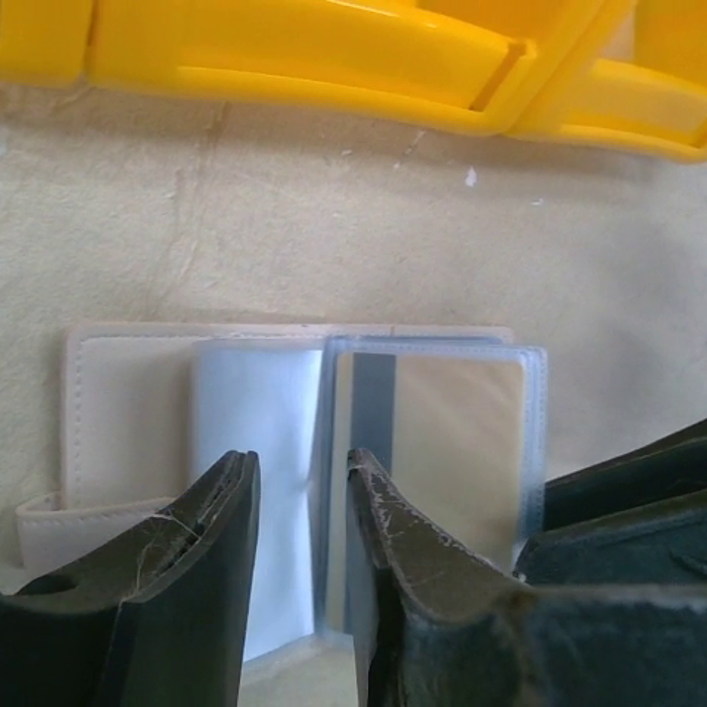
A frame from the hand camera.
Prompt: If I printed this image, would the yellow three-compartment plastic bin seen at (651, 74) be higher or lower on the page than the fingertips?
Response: higher

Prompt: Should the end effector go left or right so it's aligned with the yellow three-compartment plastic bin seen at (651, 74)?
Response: right

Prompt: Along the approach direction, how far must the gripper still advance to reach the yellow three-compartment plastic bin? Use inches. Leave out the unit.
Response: 4.7

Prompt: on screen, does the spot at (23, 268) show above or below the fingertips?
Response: above

